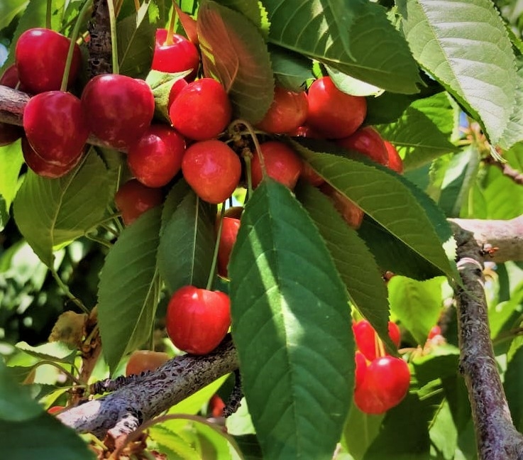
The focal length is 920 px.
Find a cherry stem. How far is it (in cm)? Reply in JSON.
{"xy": [216, 250], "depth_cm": 31.5}
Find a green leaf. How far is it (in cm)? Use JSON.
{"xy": [350, 259], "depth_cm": 31.0}
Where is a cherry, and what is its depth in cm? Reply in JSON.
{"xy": [55, 127], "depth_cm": 29.1}
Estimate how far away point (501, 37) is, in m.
0.315
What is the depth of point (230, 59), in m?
0.305
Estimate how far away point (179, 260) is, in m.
0.315
